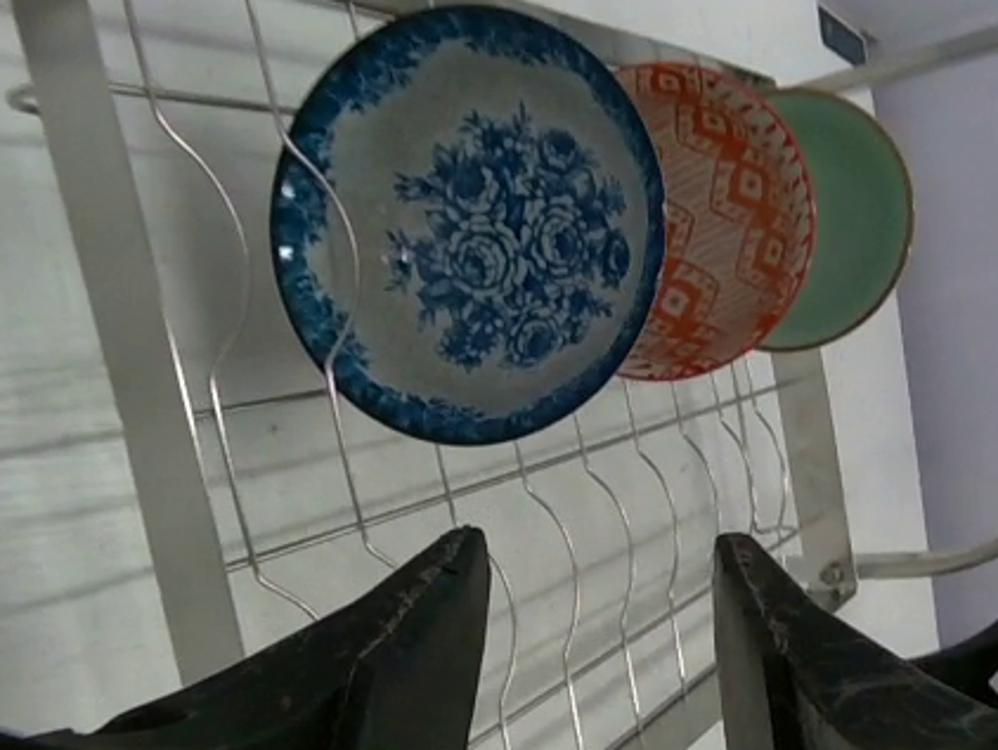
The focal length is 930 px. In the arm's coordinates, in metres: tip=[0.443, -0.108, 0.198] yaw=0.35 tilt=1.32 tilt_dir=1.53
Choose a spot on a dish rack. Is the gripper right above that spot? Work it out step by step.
Dish rack: at (93, 230)
Spot straight below the gripper: (190, 583)
Offset right in the picture: about -0.029 m
Offset up in the picture: about 0.078 m
Picture right, in the arm's axes = (cos(yaw), sin(yaw)) = (cos(0.35), sin(0.35)) = (0.939, 0.343)
Picture up, in the arm's axes = (-sin(yaw), cos(yaw)) = (-0.343, 0.939)
Move = offset right * picture right + offset up * picture up = -0.029 * (0.939, 0.343) + 0.078 * (-0.343, 0.939) = (-0.054, 0.063) m
Goal = tip + move = (0.443, -0.108) + (-0.054, 0.063) = (0.389, -0.045) m
Length of the move = sqrt((-0.054)^2 + 0.063^2) = 0.083 m
Lined up (within 0.02 m)? 0.083 >= 0.02, so no
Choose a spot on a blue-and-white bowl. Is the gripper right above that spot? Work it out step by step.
Blue-and-white bowl: at (469, 221)
Spot straight below the gripper: (190, 583)
Offset right in the picture: about 0.080 m
Offset up in the picture: about 0.123 m
Picture right, in the arm's axes = (cos(yaw), sin(yaw)) = (cos(0.35), sin(0.35)) = (0.939, 0.343)
Picture up, in the arm's axes = (-sin(yaw), cos(yaw)) = (-0.343, 0.939)
Move = offset right * picture right + offset up * picture up = 0.080 * (0.939, 0.343) + 0.123 * (-0.343, 0.939) = (0.033, 0.143) m
Goal = tip + move = (0.443, -0.108) + (0.033, 0.143) = (0.476, 0.035) m
Length of the move = sqrt(0.033^2 + 0.143^2) = 0.147 m
Lined up (within 0.02 m)? 0.147 >= 0.02, so no
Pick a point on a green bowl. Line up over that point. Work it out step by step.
Green bowl: at (862, 214)
Spot straight below the gripper: (190, 583)
Offset right in the picture: about 0.258 m
Offset up in the picture: about 0.183 m
Picture right, in the arm's axes = (cos(yaw), sin(yaw)) = (cos(0.35), sin(0.35)) = (0.939, 0.343)
Picture up, in the arm's axes = (-sin(yaw), cos(yaw)) = (-0.343, 0.939)
Move = offset right * picture right + offset up * picture up = 0.258 * (0.939, 0.343) + 0.183 * (-0.343, 0.939) = (0.179, 0.260) m
Goal = tip + move = (0.443, -0.108) + (0.179, 0.260) = (0.622, 0.152) m
Length of the move = sqrt(0.179^2 + 0.260^2) = 0.316 m
Already lined up (within 0.02 m)? 0.316 >= 0.02, so no
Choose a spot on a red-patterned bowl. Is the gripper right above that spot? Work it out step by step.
Red-patterned bowl: at (739, 204)
Spot straight below the gripper: (190, 583)
Offset right in the picture: about 0.194 m
Offset up in the picture: about 0.167 m
Picture right, in the arm's axes = (cos(yaw), sin(yaw)) = (cos(0.35), sin(0.35)) = (0.939, 0.343)
Picture up, in the arm's axes = (-sin(yaw), cos(yaw)) = (-0.343, 0.939)
Move = offset right * picture right + offset up * picture up = 0.194 * (0.939, 0.343) + 0.167 * (-0.343, 0.939) = (0.125, 0.223) m
Goal = tip + move = (0.443, -0.108) + (0.125, 0.223) = (0.568, 0.115) m
Length of the move = sqrt(0.125^2 + 0.223^2) = 0.256 m
Lined up (within 0.02 m)? 0.256 >= 0.02, so no
